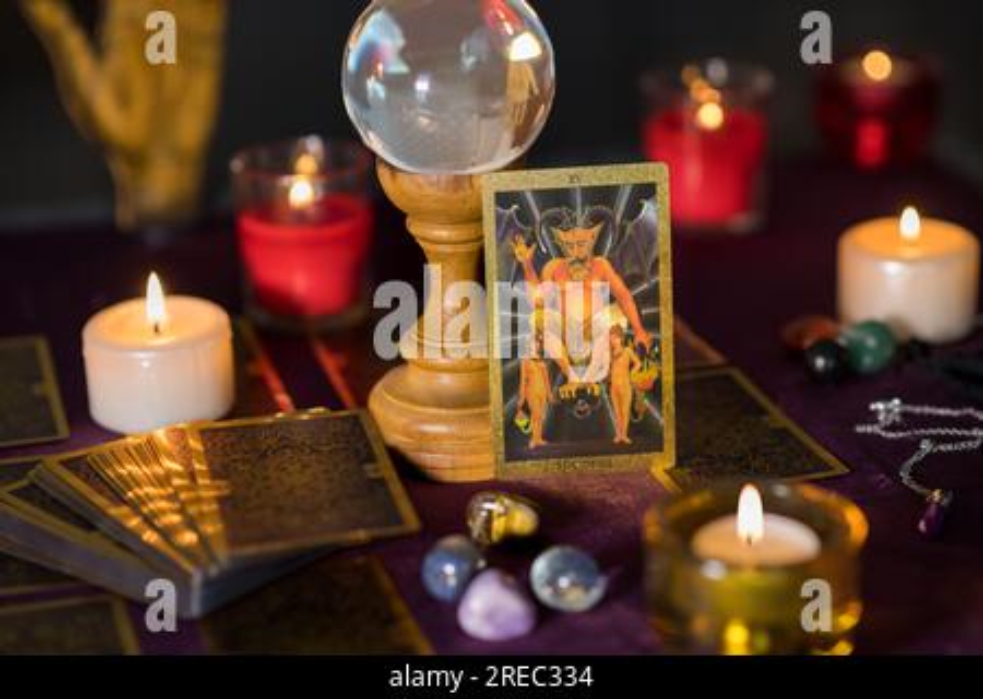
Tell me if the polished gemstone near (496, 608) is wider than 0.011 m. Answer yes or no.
Yes.
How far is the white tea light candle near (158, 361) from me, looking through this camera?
117.5 cm.
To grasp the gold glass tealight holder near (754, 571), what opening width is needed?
7.4 cm.
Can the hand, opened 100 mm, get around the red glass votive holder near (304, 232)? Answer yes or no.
Yes.
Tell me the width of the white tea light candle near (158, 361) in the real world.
6.0 cm.
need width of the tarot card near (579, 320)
7.0 cm.
